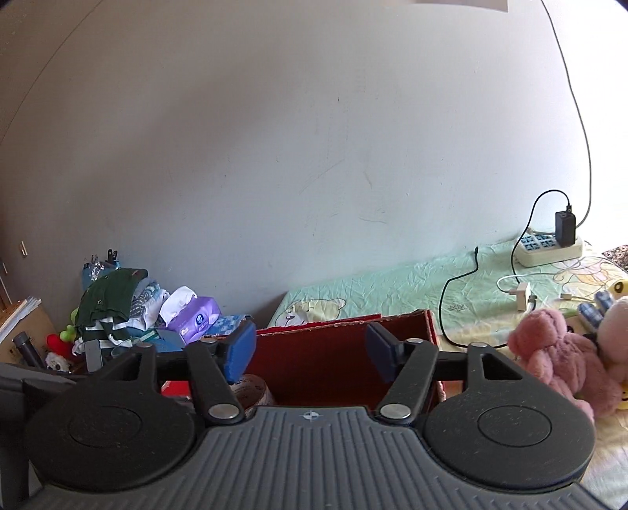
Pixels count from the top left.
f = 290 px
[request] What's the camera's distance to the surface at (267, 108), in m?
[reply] 0.619 metres
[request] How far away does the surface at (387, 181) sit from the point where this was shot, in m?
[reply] 0.636 metres
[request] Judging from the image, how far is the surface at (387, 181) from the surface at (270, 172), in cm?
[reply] 27.6 centimetres
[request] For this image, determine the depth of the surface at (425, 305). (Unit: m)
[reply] 0.521 metres
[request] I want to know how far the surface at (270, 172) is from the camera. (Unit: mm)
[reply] 675 millimetres
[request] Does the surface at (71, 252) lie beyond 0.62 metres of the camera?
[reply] yes
